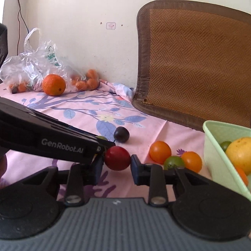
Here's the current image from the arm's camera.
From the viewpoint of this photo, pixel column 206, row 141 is 7.6 in away.
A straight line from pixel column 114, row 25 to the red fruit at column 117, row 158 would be 16.5 in long.
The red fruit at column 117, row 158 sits 4.9 in from the camera.
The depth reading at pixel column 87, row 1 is 13.9 in.
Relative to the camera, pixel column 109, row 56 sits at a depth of 16.8 in.
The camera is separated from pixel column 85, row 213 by 1.8 in.
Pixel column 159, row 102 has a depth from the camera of 15.3 in.
